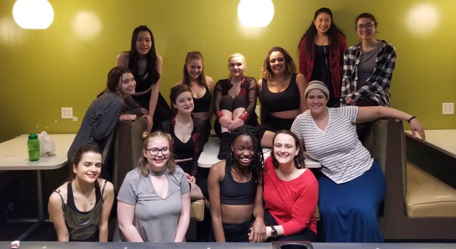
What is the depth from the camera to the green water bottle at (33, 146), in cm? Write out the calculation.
Edges: (32, 133), (34, 161)
Real size across the line of sight ≈ 21.0 cm
Apparent size = √((34 − 32)² + (161 − 133)²) = 28 px
Focal length ≈ 440 px
Distance from the camera = focal length × real size / apparent size = 440 × 21.0 / 28 = 330.0 cm
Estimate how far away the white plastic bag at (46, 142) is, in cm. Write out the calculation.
Edges: (43, 131), (46, 156)
Real size across the line of sight ≈ 19.8 cm
Apparent size = √((46 − 43)² + (156 − 131)²) = 25 px
Distance from the camera = focal length × real size / apparent size = 440 × 19.8 / 25 = 348.5 cm
